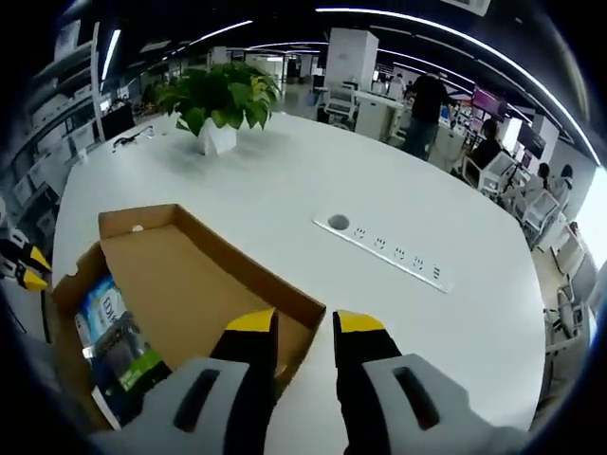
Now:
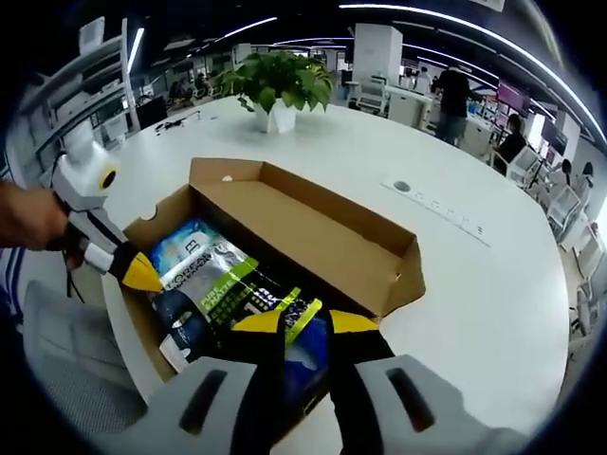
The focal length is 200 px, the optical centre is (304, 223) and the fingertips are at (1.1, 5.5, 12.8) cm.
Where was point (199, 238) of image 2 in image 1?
[112, 296]
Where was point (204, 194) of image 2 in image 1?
[106, 257]
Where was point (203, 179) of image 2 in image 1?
[112, 234]
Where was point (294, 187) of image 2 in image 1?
[199, 237]
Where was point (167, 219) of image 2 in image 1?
[88, 273]
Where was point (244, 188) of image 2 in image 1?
[152, 239]
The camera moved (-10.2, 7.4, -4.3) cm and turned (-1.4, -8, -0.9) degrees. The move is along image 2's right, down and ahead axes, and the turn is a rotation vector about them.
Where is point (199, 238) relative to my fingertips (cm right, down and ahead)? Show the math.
Same point in image 1: (112, 296)
Lens distortion: too large to triangulate
Depth: about 24.8 cm
Right of the camera: about -14.3 cm
Down from the camera: about 2.0 cm
From the fingertips = (right, down, depth) - fingertips = (-14.3, 2.0, 24.8) - (1.1, 5.5, 12.8) = (-15.4, -3.5, 12.0) cm
Between the fingers? no
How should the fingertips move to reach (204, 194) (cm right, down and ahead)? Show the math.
Same point in image 1: (106, 257)
Lens distortion: too large to triangulate
Depth: about 23.6 cm
Right of the camera: about -13.0 cm
Down from the camera: about -3.8 cm
From the fingertips = (right, down, depth) - fingertips = (-13.0, -3.8, 23.6) - (1.1, 5.5, 12.8) = (-14.1, -9.3, 10.8) cm
Between the fingers? no
